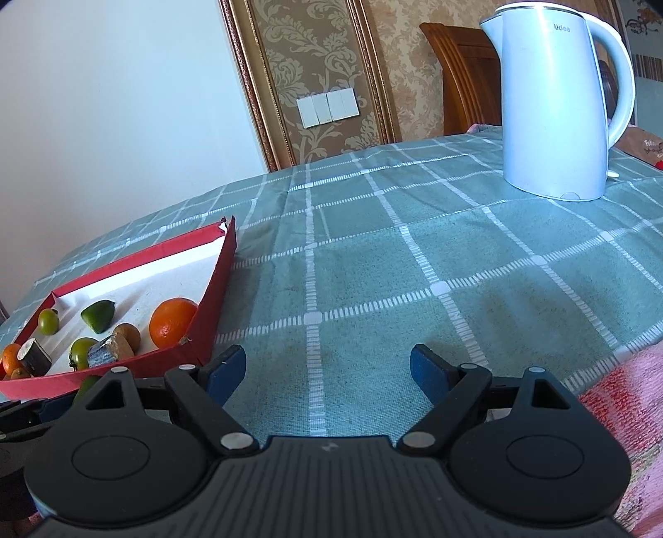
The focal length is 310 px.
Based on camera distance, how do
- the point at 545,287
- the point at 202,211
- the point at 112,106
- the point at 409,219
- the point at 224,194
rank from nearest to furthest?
1. the point at 545,287
2. the point at 409,219
3. the point at 202,211
4. the point at 224,194
5. the point at 112,106

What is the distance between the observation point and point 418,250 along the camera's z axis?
0.819ft

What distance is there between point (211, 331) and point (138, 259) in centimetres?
19.5

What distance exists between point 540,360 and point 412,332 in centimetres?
7.9

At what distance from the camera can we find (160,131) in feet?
2.403

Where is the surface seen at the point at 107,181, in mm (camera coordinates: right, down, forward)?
(-667, -285, 733)

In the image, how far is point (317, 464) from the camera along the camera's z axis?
0.050 m

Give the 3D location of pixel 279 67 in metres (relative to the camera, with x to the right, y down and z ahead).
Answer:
(-0.130, -0.562, 0.691)

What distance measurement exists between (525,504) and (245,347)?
191 millimetres

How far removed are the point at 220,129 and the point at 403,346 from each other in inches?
33.66

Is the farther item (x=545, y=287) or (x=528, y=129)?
(x=528, y=129)

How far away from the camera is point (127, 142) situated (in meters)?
0.707

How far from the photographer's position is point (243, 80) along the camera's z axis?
2.209ft

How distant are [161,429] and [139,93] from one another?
0.965 metres

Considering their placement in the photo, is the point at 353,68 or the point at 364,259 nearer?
the point at 364,259

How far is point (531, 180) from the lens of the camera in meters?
0.287

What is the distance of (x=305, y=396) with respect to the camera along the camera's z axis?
0.521ft

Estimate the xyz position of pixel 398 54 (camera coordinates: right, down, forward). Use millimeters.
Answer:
(228, -727, 809)

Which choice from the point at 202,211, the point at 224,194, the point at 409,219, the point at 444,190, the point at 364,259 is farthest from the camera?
the point at 224,194

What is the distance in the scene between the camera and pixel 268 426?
14.6 centimetres

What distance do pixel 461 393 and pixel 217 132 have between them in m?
0.921

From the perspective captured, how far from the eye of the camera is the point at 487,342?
6.14 inches

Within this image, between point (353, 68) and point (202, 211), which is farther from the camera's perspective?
point (353, 68)
